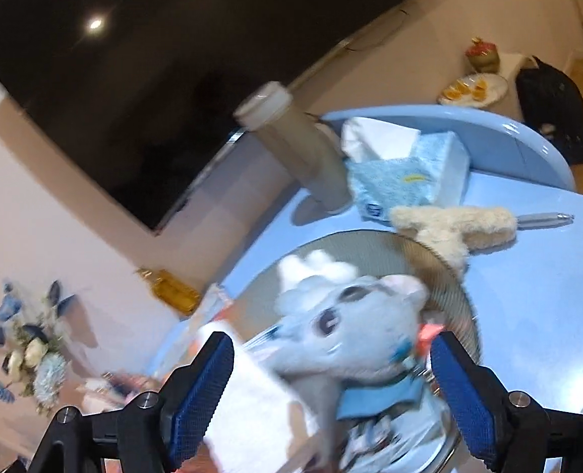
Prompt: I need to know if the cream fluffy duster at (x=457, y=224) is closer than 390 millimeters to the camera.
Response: yes

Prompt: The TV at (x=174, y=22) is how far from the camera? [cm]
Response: 36.2 centimeters

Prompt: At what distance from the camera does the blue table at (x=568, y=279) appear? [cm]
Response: 18.3 centimeters

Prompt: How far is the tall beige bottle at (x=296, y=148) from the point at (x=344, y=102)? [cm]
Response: 31.5 centimeters

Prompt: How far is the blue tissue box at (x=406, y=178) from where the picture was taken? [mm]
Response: 317 millimeters

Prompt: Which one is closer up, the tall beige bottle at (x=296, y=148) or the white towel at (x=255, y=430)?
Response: the white towel

